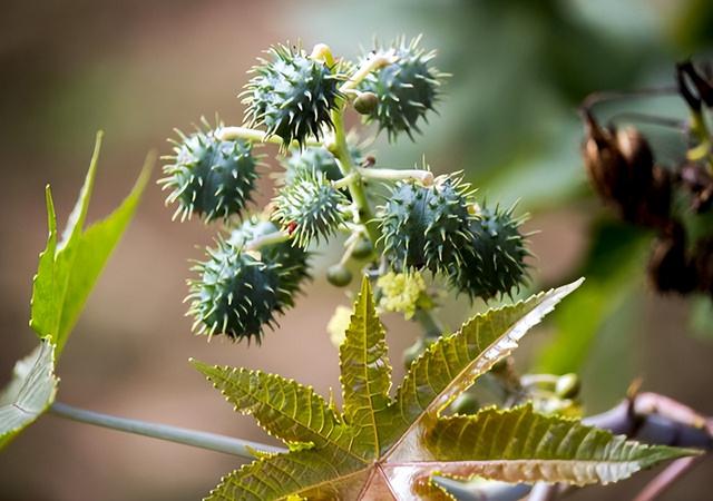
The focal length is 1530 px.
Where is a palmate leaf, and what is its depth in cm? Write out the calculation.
Pixel: (77, 257)
Opposite edges: (41, 337), (101, 135)
Span in pixels = √((101 - 41)² + (337 - 135)²) = 211 px
Actual span ≈ 5.4 cm
Distance = focal length × actual span / span in pixels = 1530 × 5.4 / 211 = 39.2 cm
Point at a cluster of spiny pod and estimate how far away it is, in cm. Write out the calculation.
Pixel: (330, 192)
Opposite edges: (169, 195), (510, 212)
Span in pixels = √((510 - 169)² + (212 - 195)²) = 341 px
Actual span ≈ 7.8 cm
Distance = focal length × actual span / span in pixels = 1530 × 7.8 / 341 = 35.0 cm
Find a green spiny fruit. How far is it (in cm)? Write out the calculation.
Pixel: (291, 95)
Opposite edges: (269, 51), (318, 138)
Span in pixels = √((318 - 269)² + (138 - 51)²) = 100 px
Actual span ≈ 2.2 cm
Distance = focal length × actual span / span in pixels = 1530 × 2.2 / 100 = 33.7 cm
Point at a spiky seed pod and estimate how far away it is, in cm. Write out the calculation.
Pixel: (236, 293)
Opposite edges: (187, 296), (290, 294)
Span in pixels = √((290 - 187)² + (296 - 294)²) = 103 px
Actual span ≈ 2.4 cm
Distance = focal length × actual span / span in pixels = 1530 × 2.4 / 103 = 35.7 cm
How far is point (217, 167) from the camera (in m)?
0.359
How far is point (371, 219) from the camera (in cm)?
35.0
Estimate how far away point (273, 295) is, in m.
0.359
